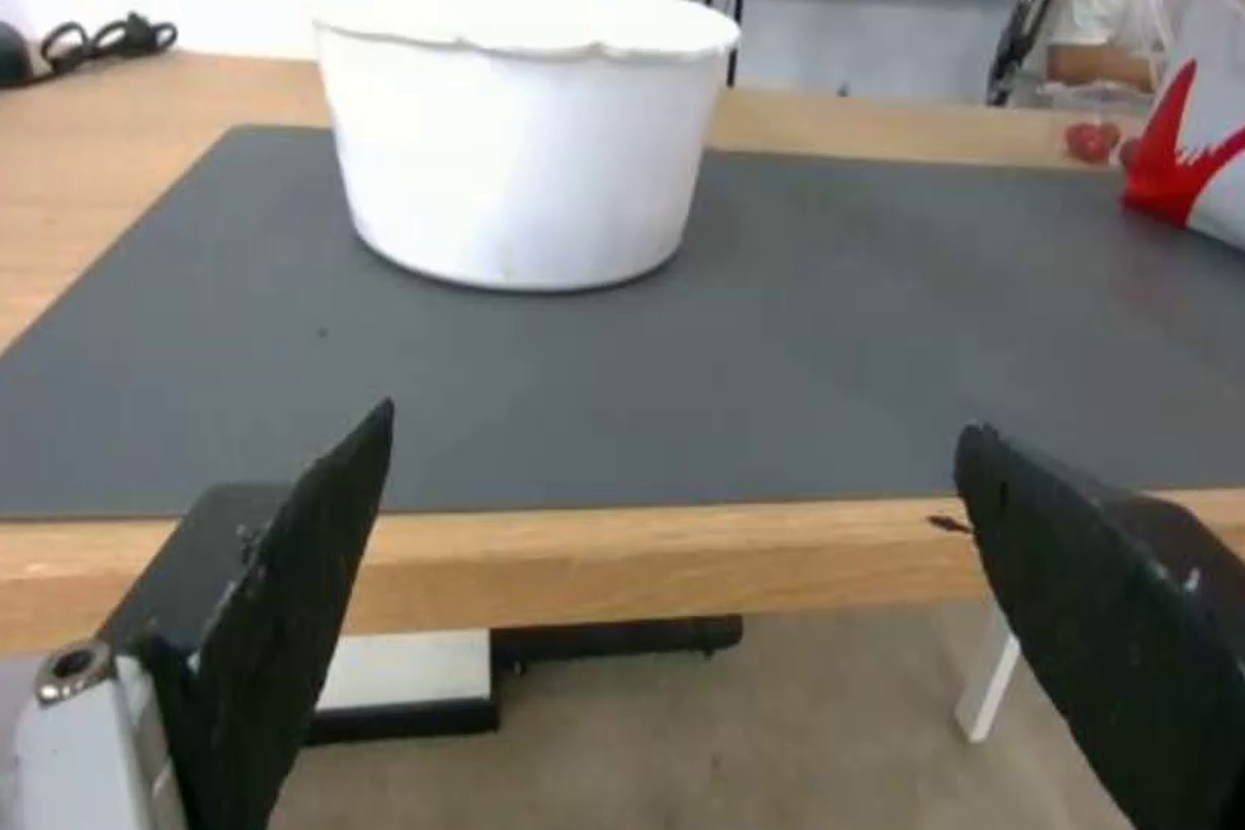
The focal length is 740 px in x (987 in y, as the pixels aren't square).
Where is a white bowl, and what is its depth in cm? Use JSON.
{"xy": [522, 117], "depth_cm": 31.4}
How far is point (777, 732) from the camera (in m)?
1.172
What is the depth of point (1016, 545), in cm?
11.3
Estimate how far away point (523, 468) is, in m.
0.254
